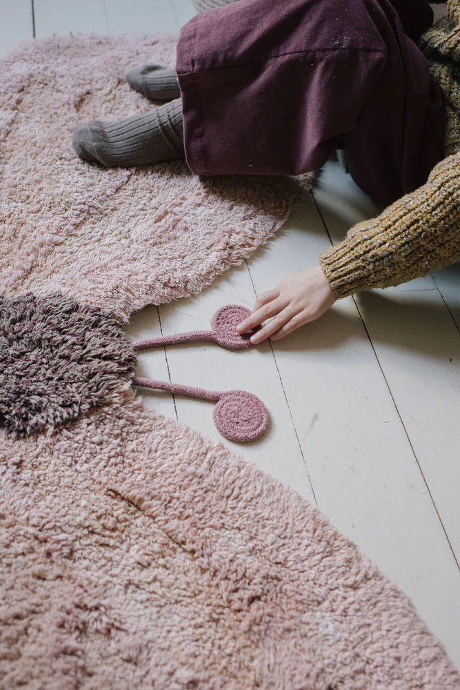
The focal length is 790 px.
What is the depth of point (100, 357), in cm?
99.0
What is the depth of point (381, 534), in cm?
92.5
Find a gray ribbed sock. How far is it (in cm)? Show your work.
Pixel: (132, 138)
Edges: (74, 148), (182, 130)
Span in pixels = sqrt((182 - 74)^2 + (148 - 130)^2) = 109 px
Physical span: about 16.0 cm
Distance from the camera = focal length * physical span / span in pixels = 790 * 16.0 / 109 = 116.0 cm
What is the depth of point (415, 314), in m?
1.09
